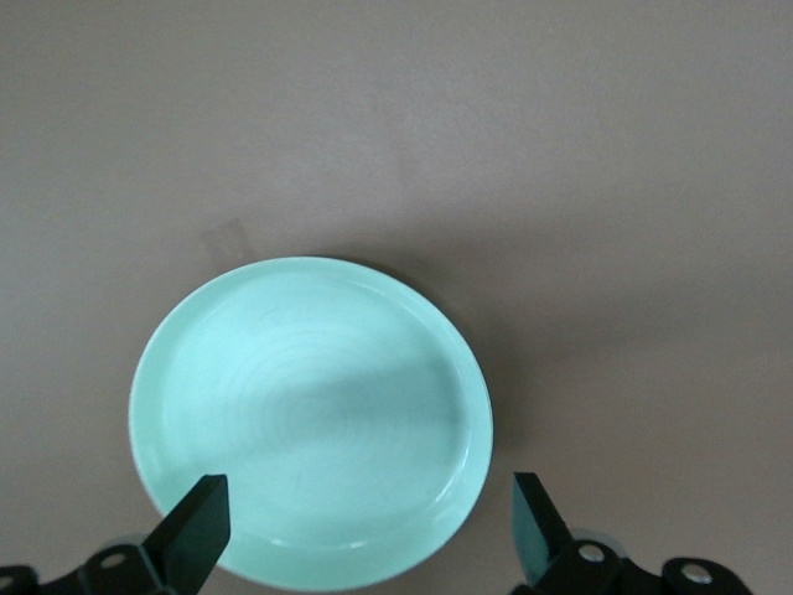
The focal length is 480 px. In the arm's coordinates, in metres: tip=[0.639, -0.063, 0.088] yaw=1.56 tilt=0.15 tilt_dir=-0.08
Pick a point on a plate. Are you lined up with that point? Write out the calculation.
Plate: at (306, 378)
Spot straight below the gripper: (382, 379)
Error right in the picture ≈ -0.040 m
Error up in the picture ≈ 0.002 m
Picture right, in the arm's axes = (cos(yaw), sin(yaw)) = (cos(1.56), sin(1.56)) = (0.011, 1.000)
Picture up, in the arm's axes = (-sin(yaw), cos(yaw)) = (-1.000, 0.011)
Move = error right * picture right + error up * picture up = -0.040 * (0.011, 1.000) + 0.002 * (-1.000, 0.011) = (-0.002, -0.040) m
New position = tip + move = (0.639, -0.063) + (-0.002, -0.040) = (0.637, -0.103) m
Distance to move = sqrt((-0.002)^2 + (-0.040)^2) = 0.040 m
Lined up (within 0.02 m)? 0.040 >= 0.02, so no
